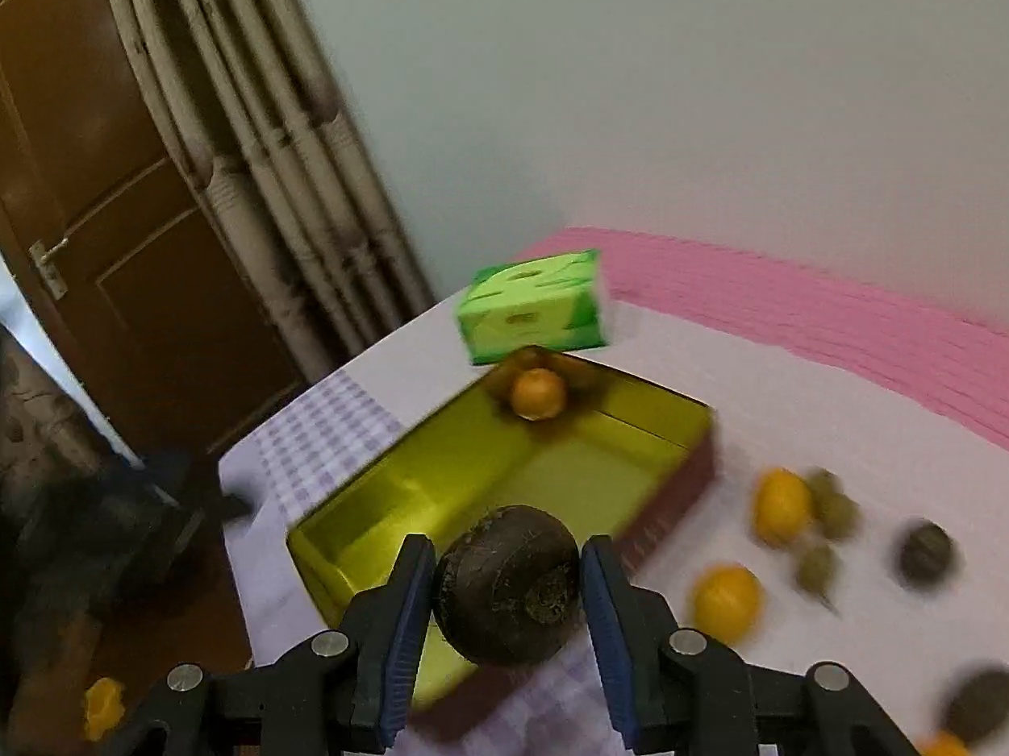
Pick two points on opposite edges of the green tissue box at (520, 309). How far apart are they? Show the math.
True span ≈ 13.4 cm
Edge pixels: (456, 320), (603, 297)
Span in pixels = sqrt((603 - 456)^2 + (320 - 297)^2) = 149 px
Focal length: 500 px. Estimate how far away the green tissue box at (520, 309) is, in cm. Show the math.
Distance from the camera = focal length * true span / span in pixels = 500 * 13.4 / 149 = 45.0 cm
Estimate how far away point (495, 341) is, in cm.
45.2
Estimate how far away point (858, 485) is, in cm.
24.0
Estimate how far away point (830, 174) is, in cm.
33.8
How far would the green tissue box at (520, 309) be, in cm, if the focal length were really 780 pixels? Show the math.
Distance from the camera = focal length * true span / span in pixels = 780 * 13.4 / 149 = 70.1 cm
